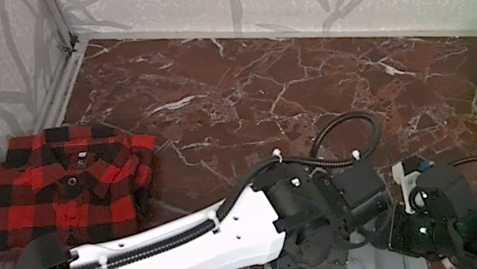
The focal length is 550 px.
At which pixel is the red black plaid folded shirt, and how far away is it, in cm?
(55, 178), 90.9 cm
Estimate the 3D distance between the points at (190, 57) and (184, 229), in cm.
77.6
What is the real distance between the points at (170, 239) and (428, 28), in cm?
96.1
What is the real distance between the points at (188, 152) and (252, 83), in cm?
20.7
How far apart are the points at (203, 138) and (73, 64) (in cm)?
38.8
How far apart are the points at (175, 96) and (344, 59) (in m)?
0.37
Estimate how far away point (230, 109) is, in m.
1.12
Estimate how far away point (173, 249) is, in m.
0.46
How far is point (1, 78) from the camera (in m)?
1.05
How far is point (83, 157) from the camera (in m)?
0.96
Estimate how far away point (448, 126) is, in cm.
109.4
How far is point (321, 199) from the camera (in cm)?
55.1
